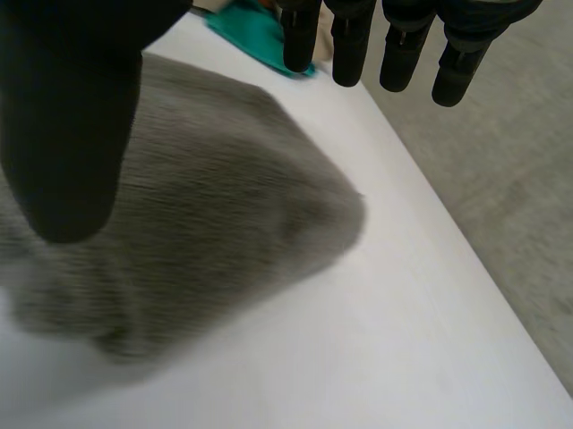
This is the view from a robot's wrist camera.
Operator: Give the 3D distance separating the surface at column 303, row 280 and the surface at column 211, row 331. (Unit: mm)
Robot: Approximately 87mm
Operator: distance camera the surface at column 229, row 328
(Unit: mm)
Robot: Approximately 204mm
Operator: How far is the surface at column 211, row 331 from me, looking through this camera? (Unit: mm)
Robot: Approximately 196mm
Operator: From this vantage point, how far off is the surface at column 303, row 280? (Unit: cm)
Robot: Approximately 26.1cm
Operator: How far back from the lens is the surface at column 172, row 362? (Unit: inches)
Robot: Approximately 6.9in
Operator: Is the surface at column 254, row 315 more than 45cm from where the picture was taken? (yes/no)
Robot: No
